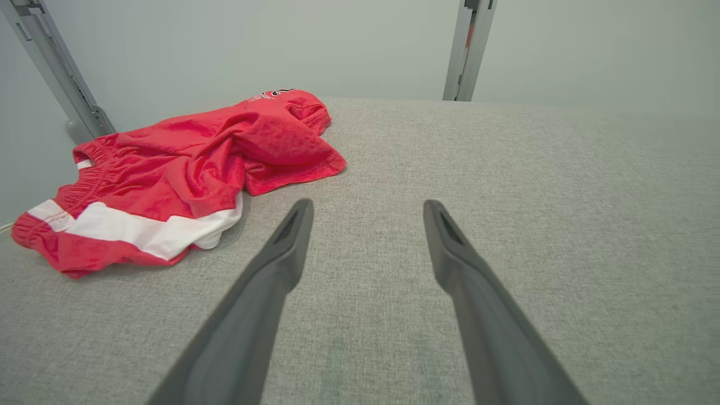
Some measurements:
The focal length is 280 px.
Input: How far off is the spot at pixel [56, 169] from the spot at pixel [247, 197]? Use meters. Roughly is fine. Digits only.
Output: 0.74
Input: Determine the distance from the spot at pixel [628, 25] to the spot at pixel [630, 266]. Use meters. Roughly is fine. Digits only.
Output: 0.73
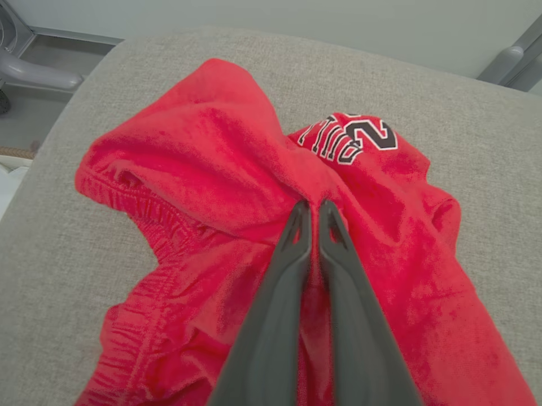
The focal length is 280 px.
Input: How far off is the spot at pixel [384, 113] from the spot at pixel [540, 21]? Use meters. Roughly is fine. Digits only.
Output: 0.40
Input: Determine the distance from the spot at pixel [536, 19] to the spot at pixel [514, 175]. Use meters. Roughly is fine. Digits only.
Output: 0.38
